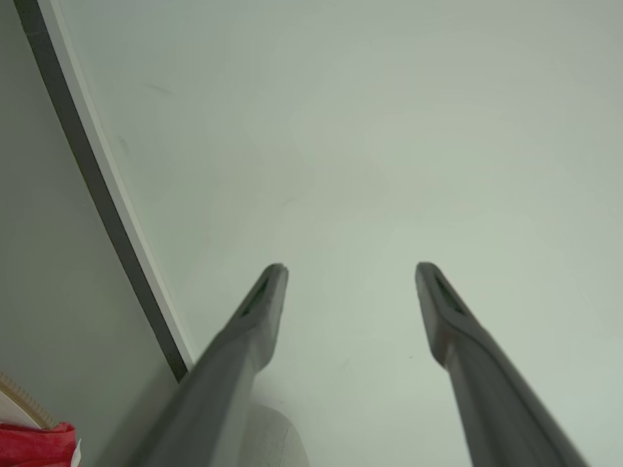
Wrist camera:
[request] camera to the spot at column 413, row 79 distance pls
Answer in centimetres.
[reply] 47.6cm
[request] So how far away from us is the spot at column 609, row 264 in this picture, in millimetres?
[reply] 545mm
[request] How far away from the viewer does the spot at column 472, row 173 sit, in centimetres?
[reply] 52.0cm
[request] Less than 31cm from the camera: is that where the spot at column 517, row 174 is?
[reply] Nope
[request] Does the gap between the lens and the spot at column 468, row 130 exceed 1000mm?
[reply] Nope
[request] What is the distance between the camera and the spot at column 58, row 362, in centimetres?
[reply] 53.3cm
